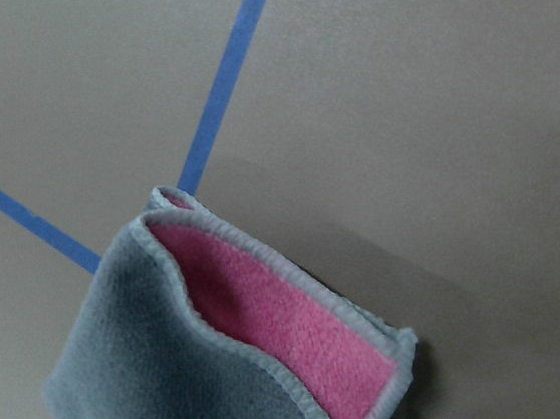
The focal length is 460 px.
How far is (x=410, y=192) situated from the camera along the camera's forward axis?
15.6 cm

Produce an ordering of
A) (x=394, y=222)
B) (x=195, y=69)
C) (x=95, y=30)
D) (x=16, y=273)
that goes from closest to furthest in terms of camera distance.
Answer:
(x=394, y=222)
(x=195, y=69)
(x=95, y=30)
(x=16, y=273)

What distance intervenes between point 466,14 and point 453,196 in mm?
59

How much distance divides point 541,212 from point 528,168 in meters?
0.01

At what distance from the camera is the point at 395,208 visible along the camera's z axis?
159 millimetres

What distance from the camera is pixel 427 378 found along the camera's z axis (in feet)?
0.50

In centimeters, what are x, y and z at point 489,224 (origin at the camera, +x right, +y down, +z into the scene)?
(6.6, 0.5, 14.6)

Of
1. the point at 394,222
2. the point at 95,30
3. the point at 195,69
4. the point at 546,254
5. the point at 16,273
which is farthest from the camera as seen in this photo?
the point at 16,273

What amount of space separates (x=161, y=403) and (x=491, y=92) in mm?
154

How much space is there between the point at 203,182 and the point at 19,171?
4.65 inches

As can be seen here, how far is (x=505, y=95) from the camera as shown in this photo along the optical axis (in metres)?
0.14

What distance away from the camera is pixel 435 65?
0.15 m

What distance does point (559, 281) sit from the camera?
137 mm

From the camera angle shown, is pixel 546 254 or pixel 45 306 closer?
pixel 546 254

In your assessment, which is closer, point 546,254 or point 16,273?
point 546,254

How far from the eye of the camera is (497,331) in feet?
0.47

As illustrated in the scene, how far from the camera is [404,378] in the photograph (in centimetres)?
14.2

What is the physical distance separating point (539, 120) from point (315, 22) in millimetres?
85

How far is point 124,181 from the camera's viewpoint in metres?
0.21

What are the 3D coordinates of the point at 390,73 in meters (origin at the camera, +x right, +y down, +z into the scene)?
(0.038, -0.047, 0.160)

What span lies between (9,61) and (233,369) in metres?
0.21

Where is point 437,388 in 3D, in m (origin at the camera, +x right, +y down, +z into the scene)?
(0.052, 0.060, 0.152)

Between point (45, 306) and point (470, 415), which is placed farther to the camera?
point (45, 306)
